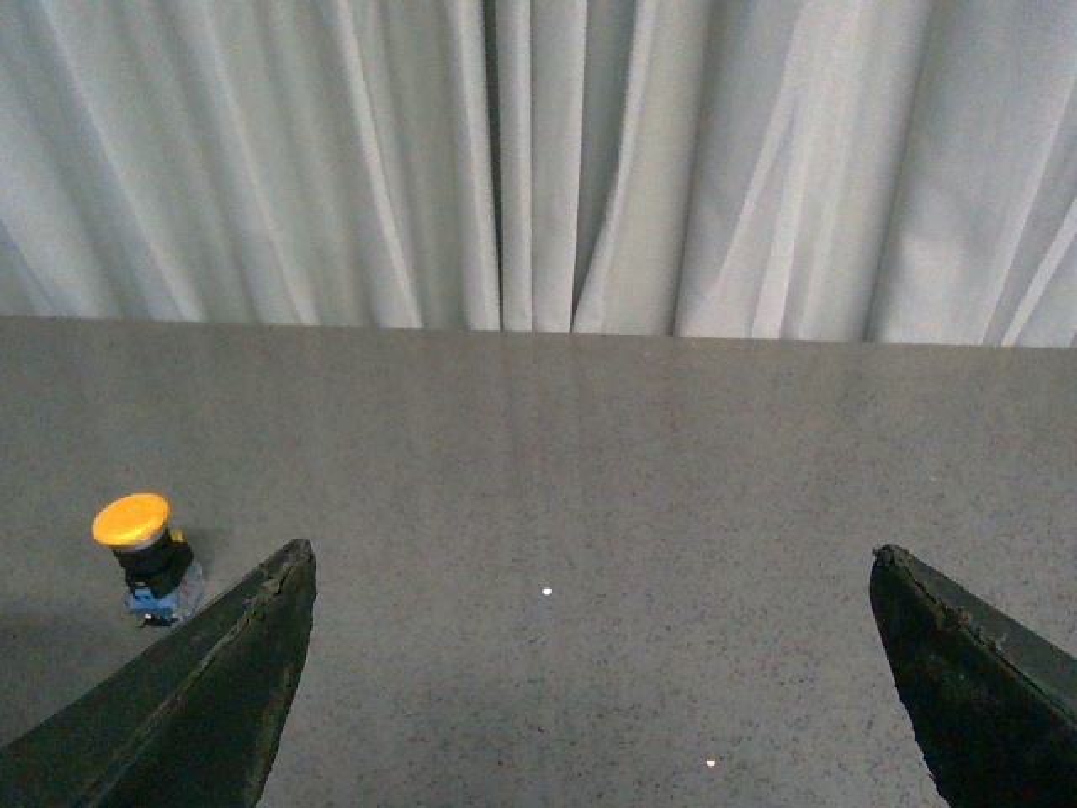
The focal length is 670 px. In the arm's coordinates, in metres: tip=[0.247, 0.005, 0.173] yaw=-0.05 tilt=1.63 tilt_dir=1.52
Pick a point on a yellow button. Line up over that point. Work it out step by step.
Yellow button: pixel (132, 517)
Where the gripper would land: below the picture
Error right in the picture: about -0.233 m
Error up in the picture: about 0.214 m
Picture right, in the arm's axes = (cos(yaw), sin(yaw)) = (cos(-0.05), sin(-0.05)) = (0.999, -0.050)
Picture up, in the arm's axes = (-sin(yaw), cos(yaw)) = (0.050, 0.999)
Move = error right * picture right + error up * picture up = -0.233 * (0.999, -0.050) + 0.214 * (0.050, 0.999) = (-0.222, 0.225) m
New position = tip + move = (0.247, 0.005) + (-0.222, 0.225) = (0.025, 0.230) m
Length of the move = sqrt((-0.222)^2 + 0.225^2) = 0.316 m
Lined up before the move (within 0.02 m)? 0.316 >= 0.02, so no
